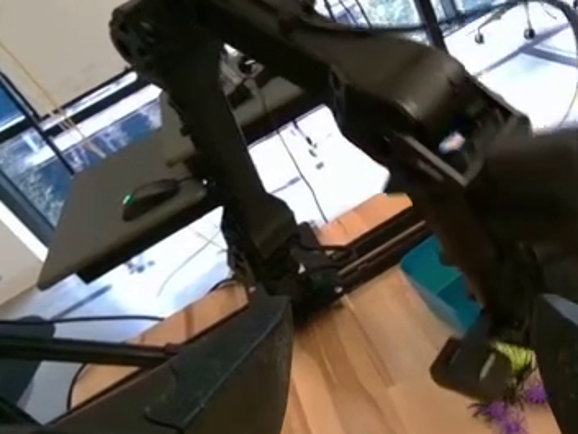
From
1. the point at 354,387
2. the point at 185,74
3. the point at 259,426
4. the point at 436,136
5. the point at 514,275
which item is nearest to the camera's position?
the point at 259,426

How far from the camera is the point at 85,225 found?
3.899 ft

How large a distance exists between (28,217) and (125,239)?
9.231 feet

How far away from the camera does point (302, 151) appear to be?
3348 millimetres

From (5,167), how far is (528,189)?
3676mm

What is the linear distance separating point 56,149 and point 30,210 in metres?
0.550

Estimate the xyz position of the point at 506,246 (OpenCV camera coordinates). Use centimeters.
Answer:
(14.0, 1.9, 32.4)

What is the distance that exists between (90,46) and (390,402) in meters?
2.872

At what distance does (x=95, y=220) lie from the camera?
1.180 metres

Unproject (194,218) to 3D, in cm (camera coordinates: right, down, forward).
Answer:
(-17.8, 0.4, 106.9)

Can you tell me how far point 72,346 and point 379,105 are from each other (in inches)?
19.64

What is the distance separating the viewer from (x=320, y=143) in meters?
3.299

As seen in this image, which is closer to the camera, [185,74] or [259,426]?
[259,426]

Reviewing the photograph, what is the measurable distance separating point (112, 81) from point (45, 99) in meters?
0.342

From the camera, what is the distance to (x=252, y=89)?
1099 millimetres

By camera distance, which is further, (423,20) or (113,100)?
(113,100)

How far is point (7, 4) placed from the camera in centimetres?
278.8

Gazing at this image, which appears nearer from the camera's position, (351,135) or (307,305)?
(351,135)

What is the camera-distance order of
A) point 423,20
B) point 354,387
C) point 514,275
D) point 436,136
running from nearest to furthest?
point 436,136, point 514,275, point 354,387, point 423,20

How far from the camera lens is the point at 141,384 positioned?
0.233 ft

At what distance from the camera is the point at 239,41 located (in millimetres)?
390

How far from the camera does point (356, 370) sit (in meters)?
0.577

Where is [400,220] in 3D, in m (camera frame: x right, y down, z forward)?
(0.158, 0.005, 0.735)
